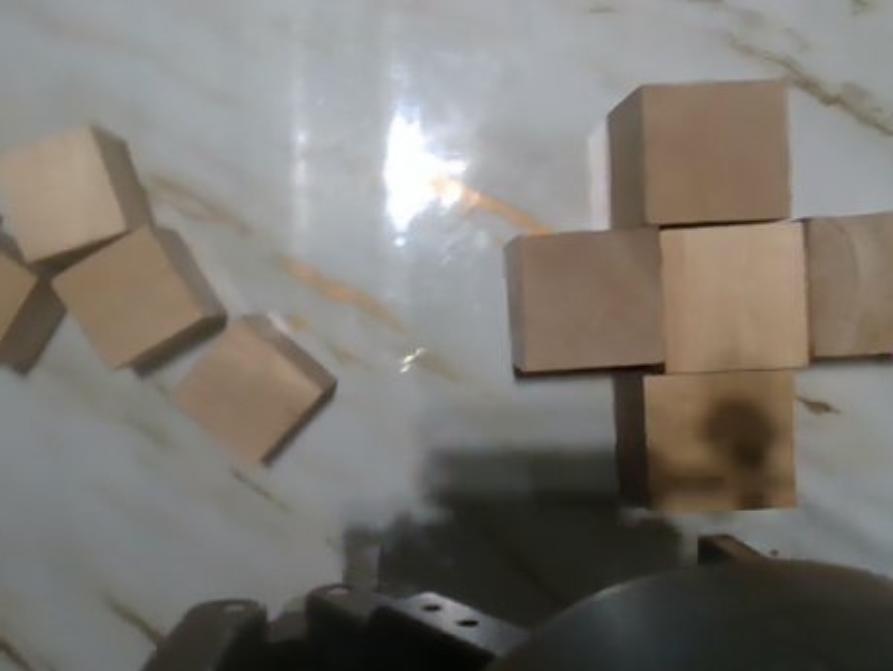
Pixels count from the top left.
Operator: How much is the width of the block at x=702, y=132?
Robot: 3.0 inches
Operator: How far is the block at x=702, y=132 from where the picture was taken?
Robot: 14.0 inches
